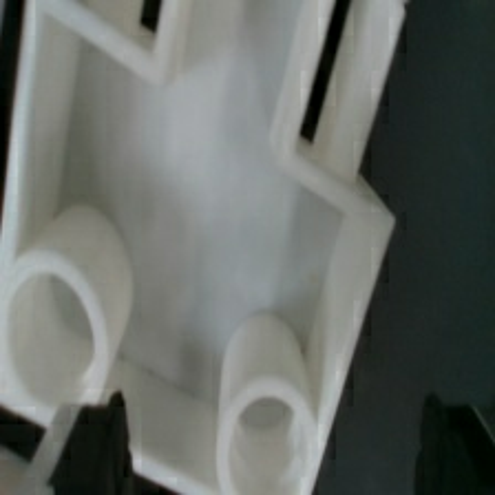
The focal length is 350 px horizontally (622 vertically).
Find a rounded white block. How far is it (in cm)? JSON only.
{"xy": [266, 445], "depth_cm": 13.3}
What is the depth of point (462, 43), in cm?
11.8
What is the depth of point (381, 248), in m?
0.099
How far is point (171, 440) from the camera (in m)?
0.119
